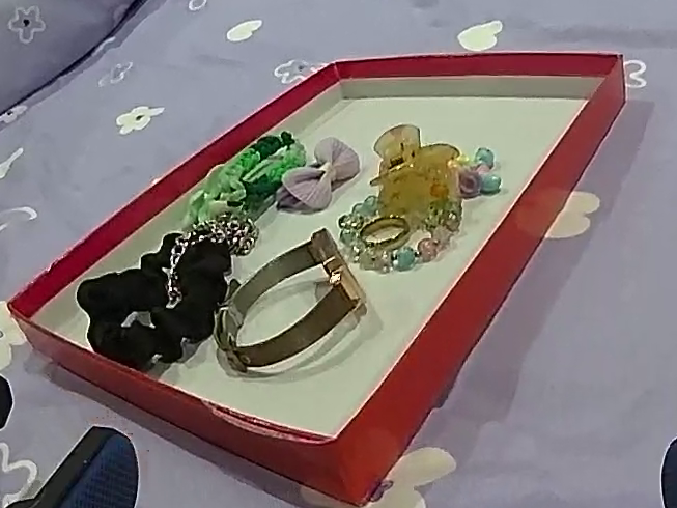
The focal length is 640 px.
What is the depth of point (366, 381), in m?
0.212
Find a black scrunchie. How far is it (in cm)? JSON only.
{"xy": [113, 298], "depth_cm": 25.2}
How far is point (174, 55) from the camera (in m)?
0.593
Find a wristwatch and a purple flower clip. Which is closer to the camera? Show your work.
Wristwatch: pixel (343, 298), depth ≈ 23.1 cm
Purple flower clip: pixel (309, 186), depth ≈ 32.9 cm
Comparison: 23.1 < 32.9
Closer: wristwatch
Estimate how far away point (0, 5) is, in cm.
58.8
